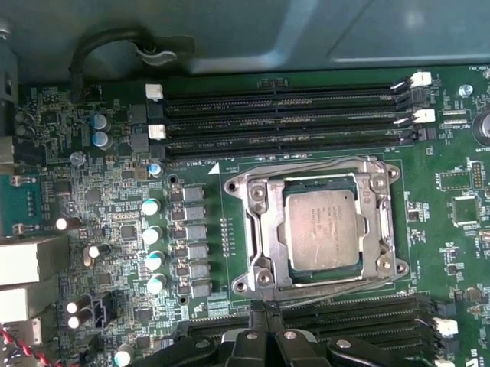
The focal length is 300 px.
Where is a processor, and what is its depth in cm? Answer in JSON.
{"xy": [323, 226], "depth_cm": 16.4}
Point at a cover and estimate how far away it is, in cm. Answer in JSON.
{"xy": [380, 222], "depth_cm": 17.0}
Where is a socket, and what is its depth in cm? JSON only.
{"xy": [253, 222], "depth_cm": 16.4}
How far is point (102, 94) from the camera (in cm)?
16.4
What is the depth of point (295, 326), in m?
0.165
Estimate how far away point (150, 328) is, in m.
0.163
